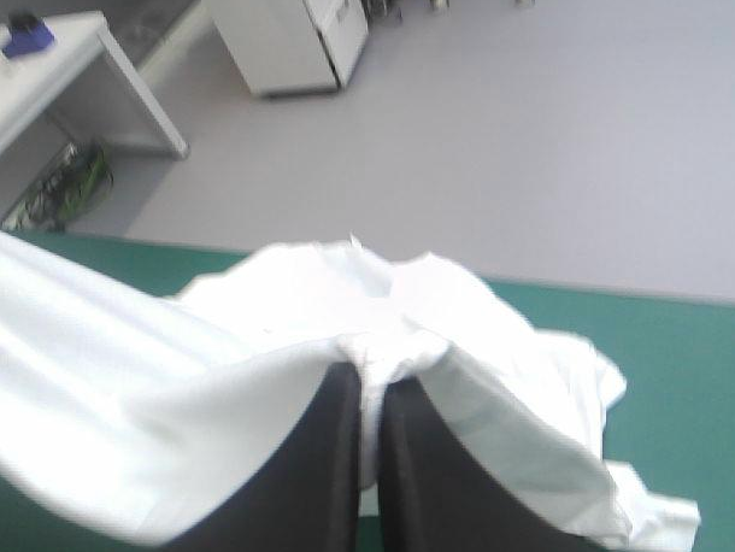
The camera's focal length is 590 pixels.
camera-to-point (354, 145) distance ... 7 feet
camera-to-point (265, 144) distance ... 7 feet
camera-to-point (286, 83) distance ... 8 feet
